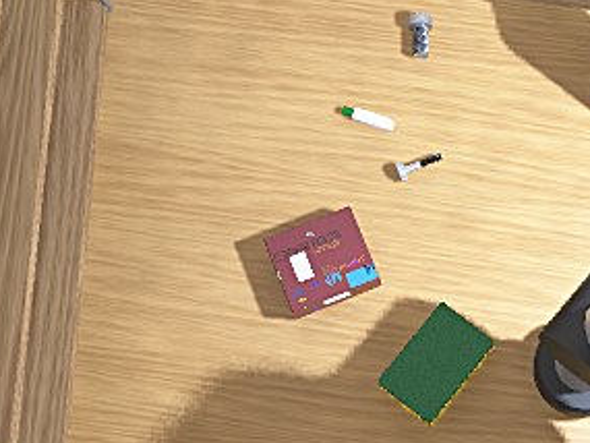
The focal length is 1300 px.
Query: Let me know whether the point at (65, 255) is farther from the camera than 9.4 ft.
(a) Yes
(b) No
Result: (b) No
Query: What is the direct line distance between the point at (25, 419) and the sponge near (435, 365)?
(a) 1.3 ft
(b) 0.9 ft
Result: (a) 1.3 ft
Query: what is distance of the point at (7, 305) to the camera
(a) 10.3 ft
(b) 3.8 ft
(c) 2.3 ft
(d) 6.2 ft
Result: (b) 3.8 ft
